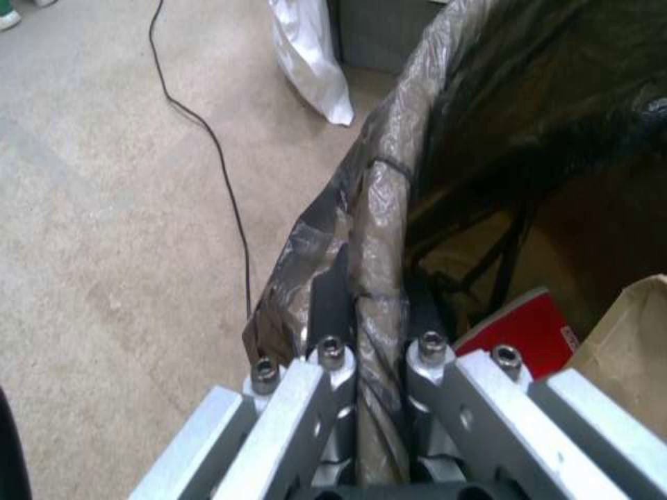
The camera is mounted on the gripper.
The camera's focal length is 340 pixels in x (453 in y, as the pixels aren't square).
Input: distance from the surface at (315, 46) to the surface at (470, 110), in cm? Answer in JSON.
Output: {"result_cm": 64.3}
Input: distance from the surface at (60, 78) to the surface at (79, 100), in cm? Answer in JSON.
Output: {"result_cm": 14.3}
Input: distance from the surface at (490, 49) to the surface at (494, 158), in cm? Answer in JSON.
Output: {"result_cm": 6.6}
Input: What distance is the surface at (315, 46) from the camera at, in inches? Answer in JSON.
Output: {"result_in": 29.5}
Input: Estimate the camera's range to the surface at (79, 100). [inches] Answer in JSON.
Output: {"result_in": 36.7}
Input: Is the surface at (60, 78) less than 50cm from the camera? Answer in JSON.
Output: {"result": false}
